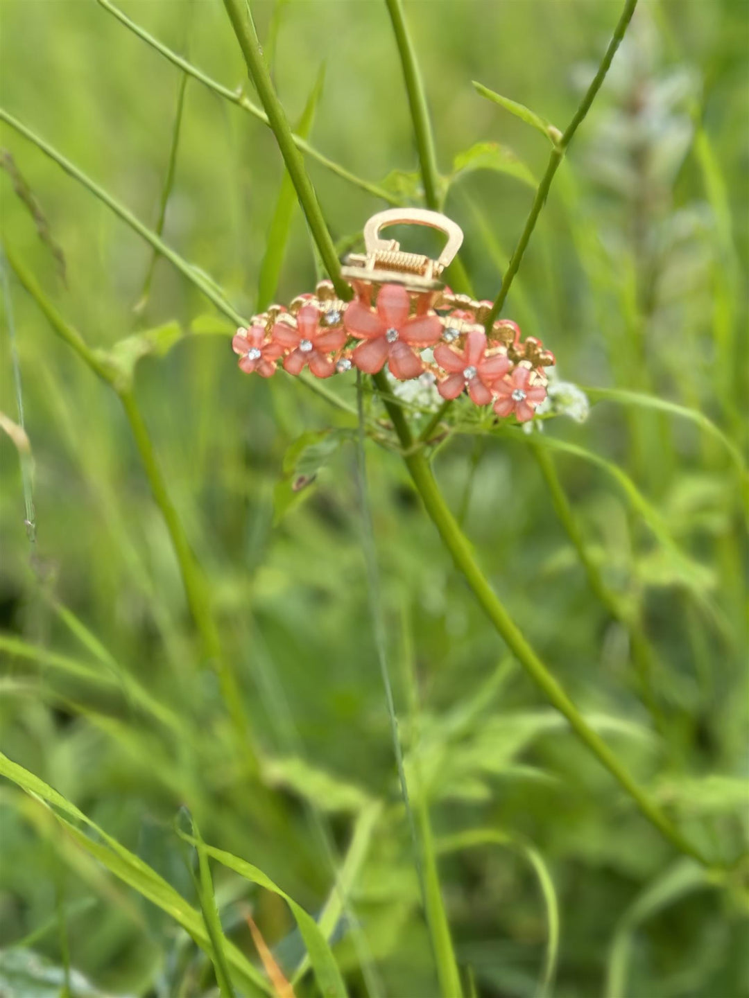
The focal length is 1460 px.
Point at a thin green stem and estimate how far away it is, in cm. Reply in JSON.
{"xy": [514, 632], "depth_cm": 43.8}
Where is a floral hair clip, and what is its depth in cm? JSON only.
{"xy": [403, 328], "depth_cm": 35.9}
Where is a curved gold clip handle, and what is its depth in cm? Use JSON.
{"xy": [412, 220], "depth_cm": 37.6}
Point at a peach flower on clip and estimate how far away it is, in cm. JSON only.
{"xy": [390, 333], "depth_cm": 36.1}
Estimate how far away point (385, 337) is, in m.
0.362
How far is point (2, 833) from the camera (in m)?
0.562
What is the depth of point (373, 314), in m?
0.359
